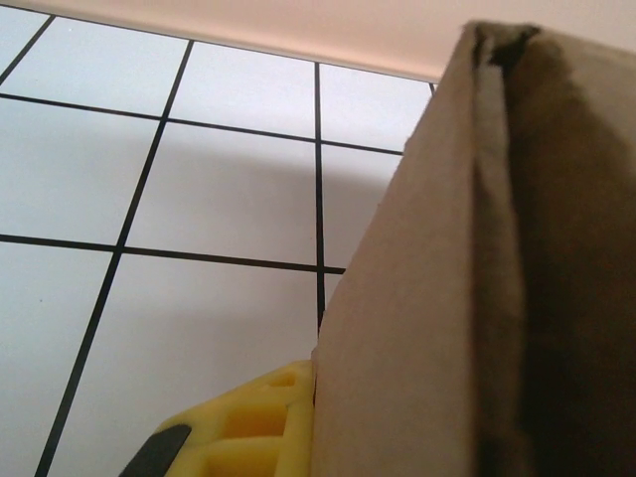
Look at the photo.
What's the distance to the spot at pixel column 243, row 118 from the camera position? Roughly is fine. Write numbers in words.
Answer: two hundred sixty-four millimetres
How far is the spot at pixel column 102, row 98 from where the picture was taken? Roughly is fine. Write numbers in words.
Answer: two hundred forty-nine millimetres
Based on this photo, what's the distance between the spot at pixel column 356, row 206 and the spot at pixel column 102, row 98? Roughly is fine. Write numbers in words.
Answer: one hundred seventy-five millimetres
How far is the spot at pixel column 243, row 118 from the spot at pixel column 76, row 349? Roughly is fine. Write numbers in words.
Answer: one hundred seventy-one millimetres
